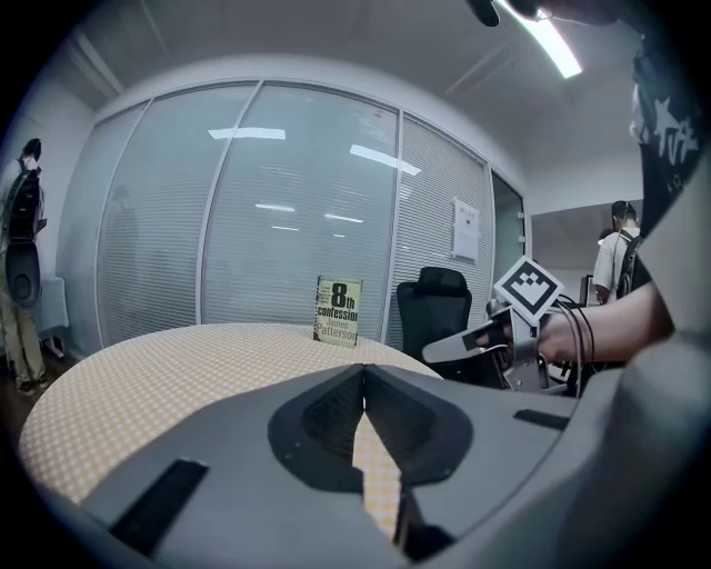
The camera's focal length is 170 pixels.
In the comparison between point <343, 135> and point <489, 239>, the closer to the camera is point <343, 135>.
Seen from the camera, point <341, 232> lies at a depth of 94 cm.
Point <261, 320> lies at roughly 83 cm from the camera.
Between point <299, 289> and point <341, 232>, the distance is 40 cm.
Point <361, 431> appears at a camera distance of 23 cm.
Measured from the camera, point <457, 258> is 121 cm away.
